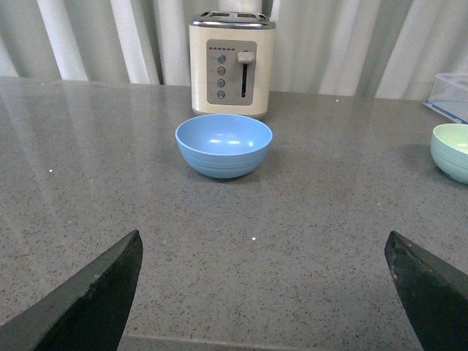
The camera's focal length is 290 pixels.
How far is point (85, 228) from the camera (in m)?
0.313
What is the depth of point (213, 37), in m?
0.480
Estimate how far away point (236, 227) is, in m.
0.326
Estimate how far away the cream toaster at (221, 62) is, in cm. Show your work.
Real size ≈ 14.5 cm
Edges: (190, 60), (271, 67)
Size in pixels = √((271 - 190)² + (67 - 60)²) = 81 px
Distance = focal length × real size / size in pixels = 290 × 14.5 / 81 = 51.9 cm
